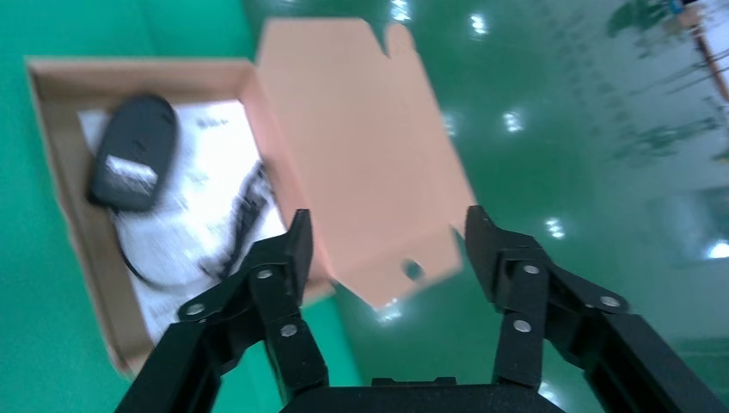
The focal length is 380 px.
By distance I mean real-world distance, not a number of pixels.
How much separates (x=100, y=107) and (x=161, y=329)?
8.13 inches

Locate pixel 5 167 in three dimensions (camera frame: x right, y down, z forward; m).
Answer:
(-0.278, -0.033, 0.286)

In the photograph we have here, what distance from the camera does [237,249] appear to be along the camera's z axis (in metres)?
0.369

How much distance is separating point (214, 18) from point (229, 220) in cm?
24.8

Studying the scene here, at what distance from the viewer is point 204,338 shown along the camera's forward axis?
0.090 meters

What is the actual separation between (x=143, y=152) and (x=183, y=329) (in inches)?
11.76

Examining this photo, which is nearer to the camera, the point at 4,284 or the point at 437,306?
the point at 4,284

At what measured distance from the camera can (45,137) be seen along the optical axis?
29.3cm

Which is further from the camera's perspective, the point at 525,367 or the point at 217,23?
the point at 217,23

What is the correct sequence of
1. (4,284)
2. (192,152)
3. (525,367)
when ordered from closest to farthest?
(525,367) < (4,284) < (192,152)

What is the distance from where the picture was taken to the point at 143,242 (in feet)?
1.068

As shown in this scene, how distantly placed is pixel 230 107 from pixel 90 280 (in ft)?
0.718

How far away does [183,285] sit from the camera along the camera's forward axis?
33.4 cm

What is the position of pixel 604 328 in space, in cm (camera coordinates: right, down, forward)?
(5.9, 2.9, 9.3)

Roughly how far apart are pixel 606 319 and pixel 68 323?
0.345 meters

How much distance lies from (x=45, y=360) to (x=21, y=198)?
124 millimetres

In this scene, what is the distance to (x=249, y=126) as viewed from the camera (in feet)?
1.369

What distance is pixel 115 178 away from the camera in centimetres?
31.4

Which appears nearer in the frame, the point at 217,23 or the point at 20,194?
the point at 20,194

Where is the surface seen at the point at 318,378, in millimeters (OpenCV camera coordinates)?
(-10, 34, 76)

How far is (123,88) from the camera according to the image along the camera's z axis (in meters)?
0.330

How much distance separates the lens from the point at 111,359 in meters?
0.276

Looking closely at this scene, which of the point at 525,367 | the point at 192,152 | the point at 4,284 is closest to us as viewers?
the point at 525,367
